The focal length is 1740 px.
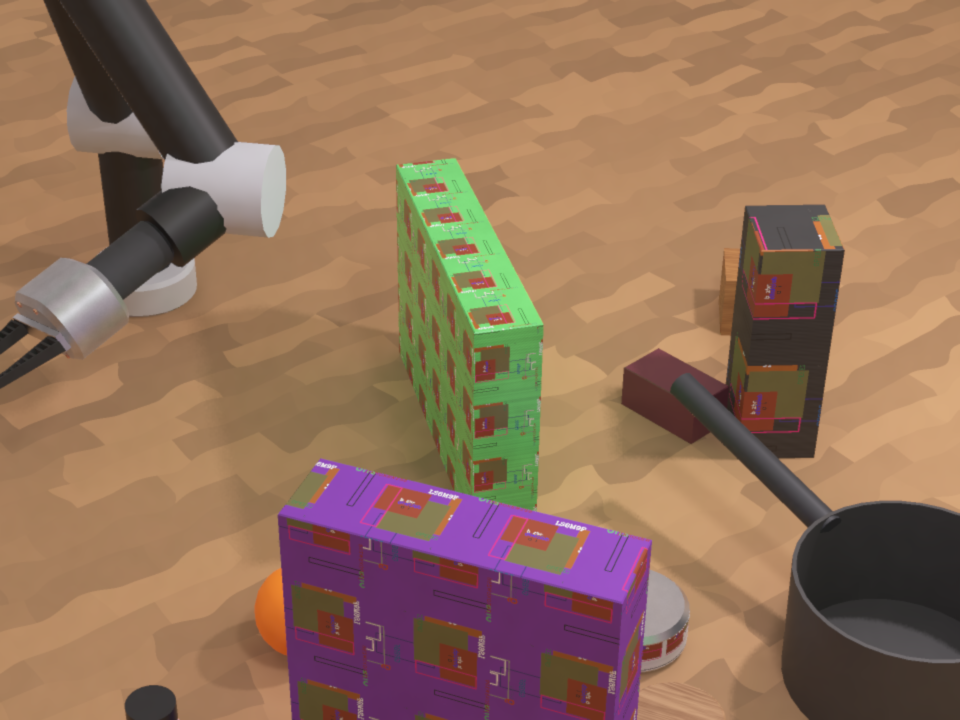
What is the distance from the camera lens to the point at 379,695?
1.036 meters

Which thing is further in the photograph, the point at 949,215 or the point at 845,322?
the point at 949,215

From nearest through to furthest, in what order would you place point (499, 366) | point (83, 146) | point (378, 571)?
point (378, 571)
point (499, 366)
point (83, 146)

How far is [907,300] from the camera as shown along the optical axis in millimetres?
1691

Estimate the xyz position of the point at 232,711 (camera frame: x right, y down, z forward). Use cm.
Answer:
(-17.4, 24.7, 122.7)

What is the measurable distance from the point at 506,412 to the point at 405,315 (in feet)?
0.822

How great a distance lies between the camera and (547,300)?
1684 millimetres

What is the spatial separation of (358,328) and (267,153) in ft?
0.956

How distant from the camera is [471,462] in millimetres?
1350

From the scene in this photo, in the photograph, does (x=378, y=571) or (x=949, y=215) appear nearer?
(x=378, y=571)

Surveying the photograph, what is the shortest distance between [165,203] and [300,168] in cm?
53.8

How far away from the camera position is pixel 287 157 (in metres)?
1.925

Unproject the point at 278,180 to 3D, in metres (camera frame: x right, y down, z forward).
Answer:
(-0.164, -0.146, 1.422)

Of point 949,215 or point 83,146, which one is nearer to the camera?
point 83,146

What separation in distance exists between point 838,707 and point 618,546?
0.315 m

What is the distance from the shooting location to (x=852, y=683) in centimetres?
117.5

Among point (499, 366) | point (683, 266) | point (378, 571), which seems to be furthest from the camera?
point (683, 266)

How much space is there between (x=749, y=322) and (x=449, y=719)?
51.4 cm

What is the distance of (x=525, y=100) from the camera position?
6.729ft

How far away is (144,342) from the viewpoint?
161.6 centimetres

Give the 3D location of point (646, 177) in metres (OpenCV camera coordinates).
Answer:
(0.181, -0.198, 1.895)

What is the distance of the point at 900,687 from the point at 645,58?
3.805 feet

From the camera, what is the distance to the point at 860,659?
116.0 centimetres
